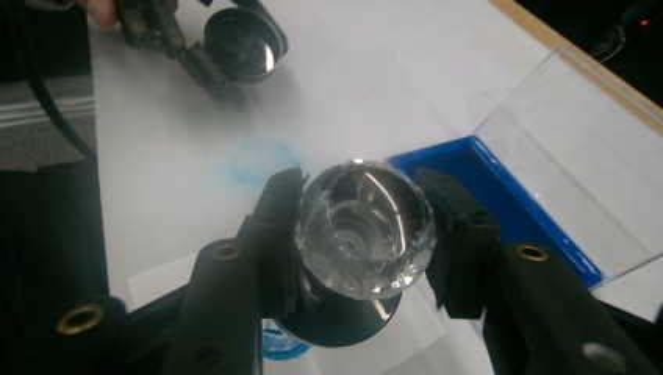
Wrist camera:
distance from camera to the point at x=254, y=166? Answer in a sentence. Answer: Looking through the camera, the point at x=254, y=166 is about 24.4 cm away.
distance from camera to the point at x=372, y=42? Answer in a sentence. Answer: Looking through the camera, the point at x=372, y=42 is about 36.6 cm away.
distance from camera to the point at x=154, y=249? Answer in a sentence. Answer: Looking through the camera, the point at x=154, y=249 is about 19.7 cm away.
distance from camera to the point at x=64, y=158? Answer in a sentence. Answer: Looking through the camera, the point at x=64, y=158 is about 104.3 cm away.
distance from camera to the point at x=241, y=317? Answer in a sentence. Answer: Looking through the camera, the point at x=241, y=317 is about 5.4 cm away.
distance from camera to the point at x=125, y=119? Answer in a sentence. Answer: Looking through the camera, the point at x=125, y=119 is about 25.2 cm away.
